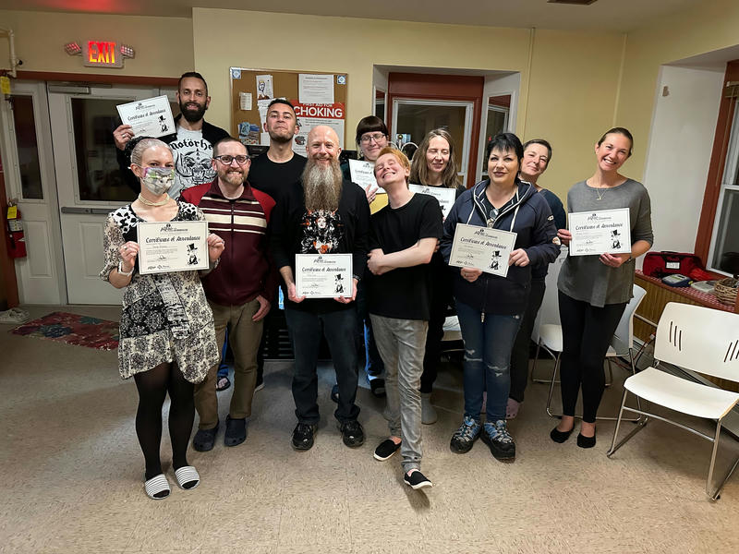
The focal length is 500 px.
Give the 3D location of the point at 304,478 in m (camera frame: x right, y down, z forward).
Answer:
(-0.30, 0.94, 2.30)

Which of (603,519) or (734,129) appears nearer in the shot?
(603,519)

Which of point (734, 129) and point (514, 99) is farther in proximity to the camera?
point (514, 99)

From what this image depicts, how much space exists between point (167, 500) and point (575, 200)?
235 cm

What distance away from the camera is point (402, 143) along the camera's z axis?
453cm

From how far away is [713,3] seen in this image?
3.17 metres

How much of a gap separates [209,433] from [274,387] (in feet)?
2.43

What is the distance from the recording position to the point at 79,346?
12.5 ft

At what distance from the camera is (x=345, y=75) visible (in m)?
4.03

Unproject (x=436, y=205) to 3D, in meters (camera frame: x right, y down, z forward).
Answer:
(0.29, -0.31, 2.13)

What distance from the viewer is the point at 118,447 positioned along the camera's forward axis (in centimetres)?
252

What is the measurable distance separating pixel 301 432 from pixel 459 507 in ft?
2.79

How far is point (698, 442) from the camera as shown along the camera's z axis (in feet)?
8.79

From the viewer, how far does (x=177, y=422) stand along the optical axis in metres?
2.16

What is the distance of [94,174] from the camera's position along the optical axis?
15.1 ft

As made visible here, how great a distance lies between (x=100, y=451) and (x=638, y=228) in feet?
9.43

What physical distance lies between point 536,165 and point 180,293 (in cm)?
191

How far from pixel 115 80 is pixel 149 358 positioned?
3352 millimetres

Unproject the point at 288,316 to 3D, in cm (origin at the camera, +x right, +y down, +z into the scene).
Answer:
(-38, 18, 233)

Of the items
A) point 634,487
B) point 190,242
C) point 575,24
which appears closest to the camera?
point 190,242

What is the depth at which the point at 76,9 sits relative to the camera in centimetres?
402

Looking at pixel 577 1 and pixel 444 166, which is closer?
pixel 444 166

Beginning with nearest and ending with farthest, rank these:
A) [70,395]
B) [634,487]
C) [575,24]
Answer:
[634,487] → [70,395] → [575,24]
